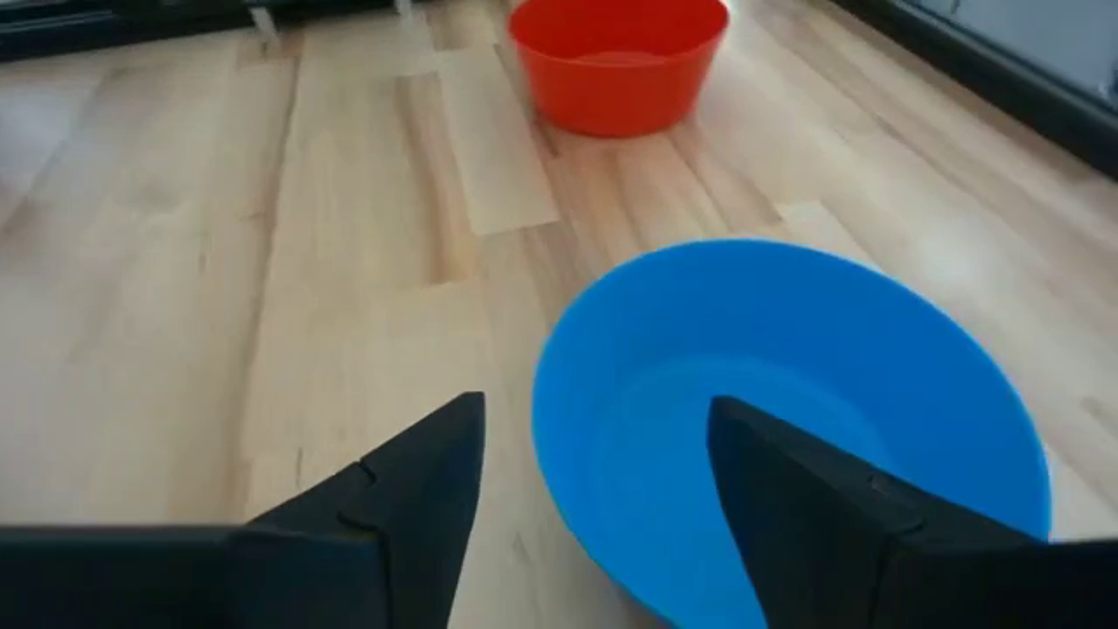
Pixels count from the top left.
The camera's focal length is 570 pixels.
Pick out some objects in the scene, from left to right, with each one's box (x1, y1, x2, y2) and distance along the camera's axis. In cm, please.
- red plastic bowl: [508, 0, 728, 136], 27.3 cm
- blue plastic bowl: [533, 239, 1050, 629], 19.3 cm

